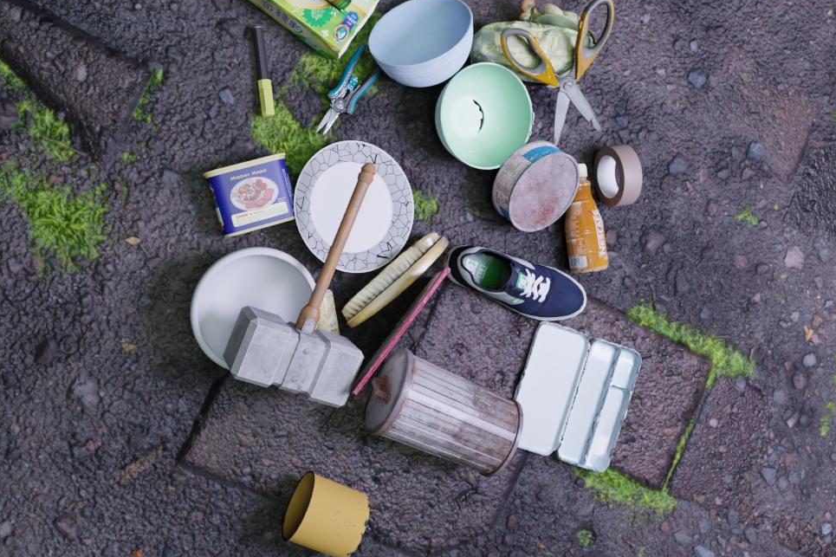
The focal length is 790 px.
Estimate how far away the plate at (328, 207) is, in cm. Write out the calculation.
Opposite edges: (353, 140), (353, 273)
Real size ≈ 19.3 cm
Size in pixels = 273 − 140 = 133 px
Depth = focal length × real size / size in pixels = 790 × 19.3 / 133 = 114.6 cm
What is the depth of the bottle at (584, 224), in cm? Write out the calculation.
Opposite edges: (579, 163), (593, 272)
Real size ≈ 17.0 cm
Size in pixels = √((593 − 579)² + (272 − 163)²) = 110 px
Depth = focal length × real size / size in pixels = 790 × 17.0 / 110 = 122.1 cm
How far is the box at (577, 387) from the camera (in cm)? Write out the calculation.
Opposite edges: (585, 334), (545, 455)
Real size ≈ 20.2 cm
Size in pixels = √((585 − 545)² + (455 − 334)²) = 127 px
Depth = focal length × real size / size in pixels = 790 × 20.2 / 127 = 125.7 cm
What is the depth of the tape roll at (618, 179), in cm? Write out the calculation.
Opposite edges: (617, 144), (617, 206)
Real size ≈ 9.5 cm
Size in pixels = 206 − 144 = 62 px
Depth = focal length × real size / size in pixels = 790 × 9.5 / 62 = 121.0 cm
